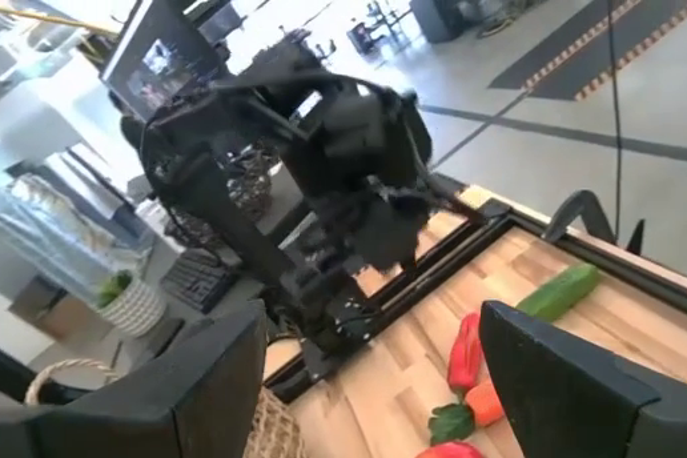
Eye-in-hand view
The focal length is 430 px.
**What about the carrot at (482, 398), within 76 centimeters of the jaw tips?**
yep

